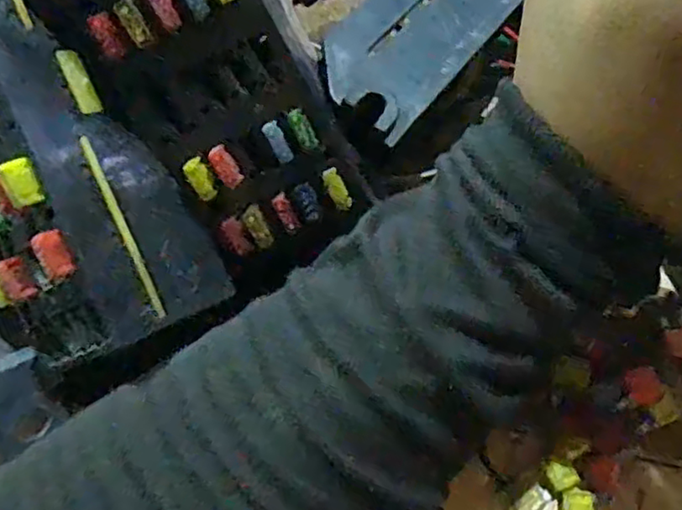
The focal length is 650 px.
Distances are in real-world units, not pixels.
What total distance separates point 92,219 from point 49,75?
0.038m

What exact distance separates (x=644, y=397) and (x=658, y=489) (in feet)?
0.087

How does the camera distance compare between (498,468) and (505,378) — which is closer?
(505,378)

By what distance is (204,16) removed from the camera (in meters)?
0.163

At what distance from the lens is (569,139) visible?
12.3 centimetres

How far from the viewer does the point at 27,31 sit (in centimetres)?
16.8

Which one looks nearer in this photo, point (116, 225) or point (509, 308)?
point (509, 308)

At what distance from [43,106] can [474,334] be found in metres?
0.118

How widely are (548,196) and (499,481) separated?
0.108 metres

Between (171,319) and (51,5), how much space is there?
85 millimetres

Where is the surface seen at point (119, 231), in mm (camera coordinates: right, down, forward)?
(-56, -6, 172)

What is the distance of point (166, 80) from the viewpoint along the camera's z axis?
171 mm

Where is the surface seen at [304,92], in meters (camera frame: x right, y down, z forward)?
(-0.010, -0.044, 0.176)

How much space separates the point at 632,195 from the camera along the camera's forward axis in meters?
0.121

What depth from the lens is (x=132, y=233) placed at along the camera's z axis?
0.174 m

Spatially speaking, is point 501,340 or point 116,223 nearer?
point 501,340

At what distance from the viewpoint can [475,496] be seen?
0.199 metres

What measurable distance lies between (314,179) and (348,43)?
45 mm

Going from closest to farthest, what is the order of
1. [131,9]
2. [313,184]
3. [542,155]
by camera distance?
[542,155]
[131,9]
[313,184]

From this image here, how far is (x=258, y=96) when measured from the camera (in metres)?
0.173

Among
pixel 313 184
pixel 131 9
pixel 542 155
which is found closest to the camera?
pixel 542 155

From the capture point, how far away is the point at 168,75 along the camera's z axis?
0.170m

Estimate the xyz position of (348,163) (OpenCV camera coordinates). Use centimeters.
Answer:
(0.2, -2.6, 18.2)
